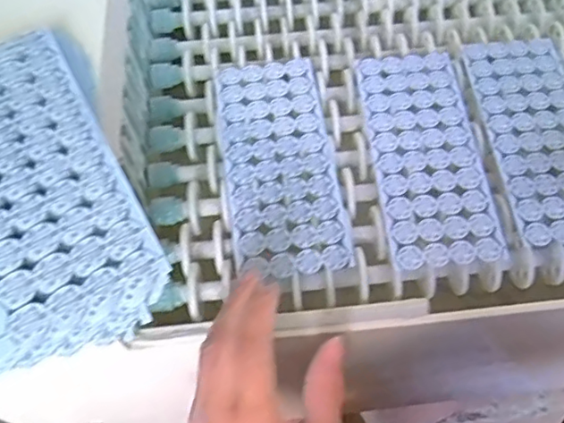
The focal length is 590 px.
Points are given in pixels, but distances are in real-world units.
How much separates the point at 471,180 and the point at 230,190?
7.23 inches

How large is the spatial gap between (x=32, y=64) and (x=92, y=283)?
0.159m

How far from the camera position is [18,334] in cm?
28.9

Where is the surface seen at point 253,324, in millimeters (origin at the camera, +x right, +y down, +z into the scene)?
(-15, 60, 317)

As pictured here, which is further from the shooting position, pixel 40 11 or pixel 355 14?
pixel 355 14

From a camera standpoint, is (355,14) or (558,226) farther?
(355,14)

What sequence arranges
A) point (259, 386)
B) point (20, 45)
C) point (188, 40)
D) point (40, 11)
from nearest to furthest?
1. point (259, 386)
2. point (20, 45)
3. point (40, 11)
4. point (188, 40)

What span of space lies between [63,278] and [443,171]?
283 mm

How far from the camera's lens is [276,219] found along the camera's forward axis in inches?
17.09

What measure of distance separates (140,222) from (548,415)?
1221mm

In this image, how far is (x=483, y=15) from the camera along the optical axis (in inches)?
21.84

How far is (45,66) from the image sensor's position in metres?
0.373

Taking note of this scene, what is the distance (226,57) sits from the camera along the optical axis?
1.792ft

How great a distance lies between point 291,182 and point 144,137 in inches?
5.26

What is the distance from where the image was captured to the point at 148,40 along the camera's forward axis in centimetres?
55.6

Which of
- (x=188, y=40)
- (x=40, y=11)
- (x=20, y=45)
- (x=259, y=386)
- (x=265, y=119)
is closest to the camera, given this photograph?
(x=259, y=386)

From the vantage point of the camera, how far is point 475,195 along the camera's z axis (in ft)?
1.430

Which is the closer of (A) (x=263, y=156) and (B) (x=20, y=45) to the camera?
(B) (x=20, y=45)

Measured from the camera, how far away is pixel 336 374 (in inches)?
12.53

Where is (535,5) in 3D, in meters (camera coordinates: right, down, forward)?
(0.246, -0.199, 0.555)

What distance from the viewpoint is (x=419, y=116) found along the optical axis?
1.563ft

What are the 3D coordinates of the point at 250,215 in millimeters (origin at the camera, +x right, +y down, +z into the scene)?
(-23, 3, 437)

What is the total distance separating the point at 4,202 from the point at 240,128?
0.201 meters
